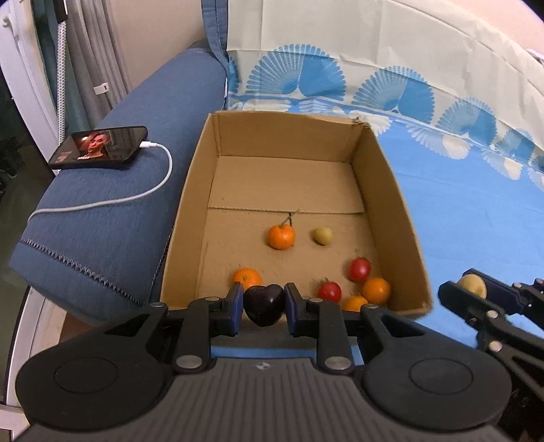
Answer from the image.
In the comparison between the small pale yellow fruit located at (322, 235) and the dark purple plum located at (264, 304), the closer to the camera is the dark purple plum.
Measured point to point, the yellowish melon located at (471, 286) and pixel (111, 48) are 111.6 cm apart.
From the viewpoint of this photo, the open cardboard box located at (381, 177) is 36.1 cm away.
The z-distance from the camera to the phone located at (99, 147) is 28.5 cm.
